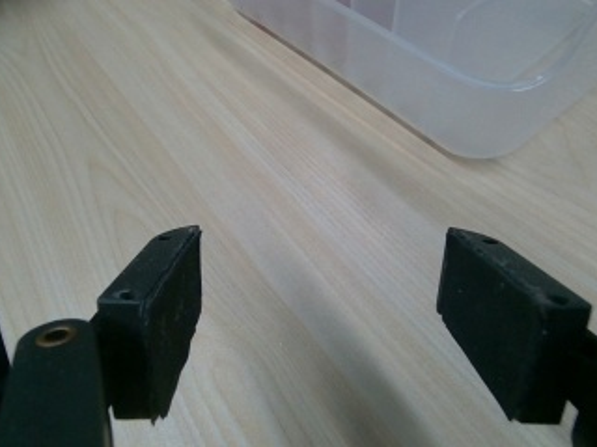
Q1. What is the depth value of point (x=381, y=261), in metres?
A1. 0.165 m

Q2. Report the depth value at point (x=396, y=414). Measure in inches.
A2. 5.3 in

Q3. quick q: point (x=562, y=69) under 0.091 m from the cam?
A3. No

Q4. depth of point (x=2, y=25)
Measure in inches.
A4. 12.3 in

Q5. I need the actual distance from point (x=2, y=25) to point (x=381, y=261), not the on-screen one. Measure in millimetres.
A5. 354 mm

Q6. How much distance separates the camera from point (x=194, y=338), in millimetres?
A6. 158 mm

